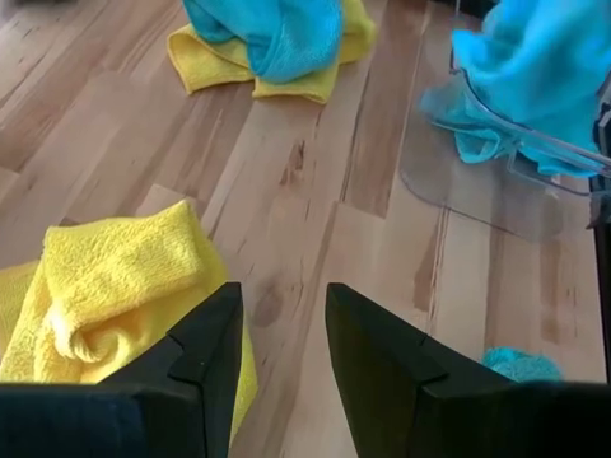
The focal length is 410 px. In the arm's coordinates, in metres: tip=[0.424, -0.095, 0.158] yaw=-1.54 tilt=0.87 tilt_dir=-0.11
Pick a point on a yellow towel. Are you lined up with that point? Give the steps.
Yellow towel: at (115, 299)
Going straight down, the gripper lands at: (225, 393)
Gap right in the picture ≈ -0.063 m
Gap up in the picture ≈ 0.035 m
Picture right, in the arm's axes = (cos(yaw), sin(yaw)) = (cos(-1.54), sin(-1.54)) = (0.031, -1.000)
Picture up, in the arm's axes = (-sin(yaw), cos(yaw)) = (1.000, 0.031)
Move = gap right × picture right + gap up × picture up = -0.063 × (0.031, -1.000) + 0.035 × (1.000, 0.031) = (0.033, 0.064) m
Goal = tip + move = (0.424, -0.095) + (0.033, 0.064) = (0.457, -0.031) m
Length of the move = √(0.033² + 0.064²) = 0.072 m
Lined up (within 0.02 m)? 0.072 ≥ 0.02, so no
